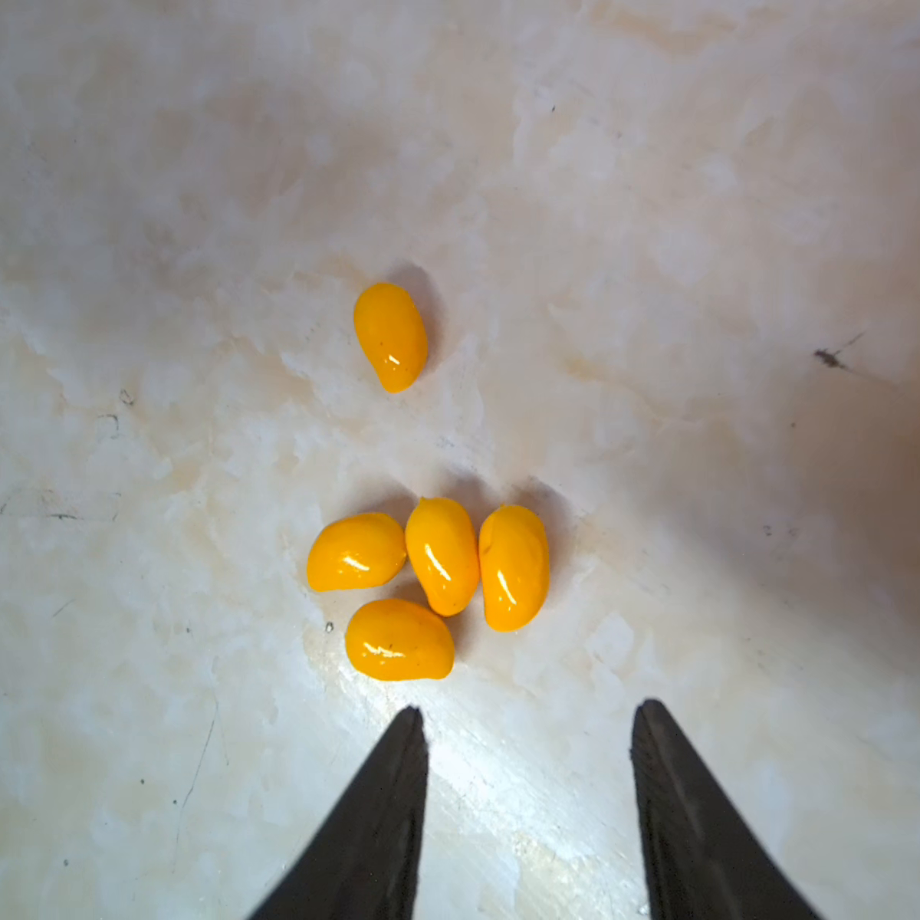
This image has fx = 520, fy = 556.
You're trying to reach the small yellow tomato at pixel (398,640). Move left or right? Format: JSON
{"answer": "left"}
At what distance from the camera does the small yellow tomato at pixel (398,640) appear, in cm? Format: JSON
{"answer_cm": 17.8}
